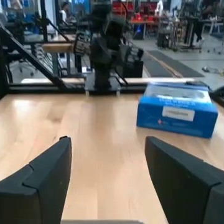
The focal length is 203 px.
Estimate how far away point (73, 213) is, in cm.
28.5
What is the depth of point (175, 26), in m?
4.473
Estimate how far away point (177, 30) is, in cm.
456.4
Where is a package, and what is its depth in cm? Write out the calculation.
Pixel: (177, 111)
Edge pixels: (139, 101), (217, 114)
Apparent span = sqrt((217 - 139)^2 + (114 - 101)^2) = 79 px
True span: about 16.7 cm
Depth = focal length * true span / apparent span = 203 * 16.7 / 79 = 42.9 cm
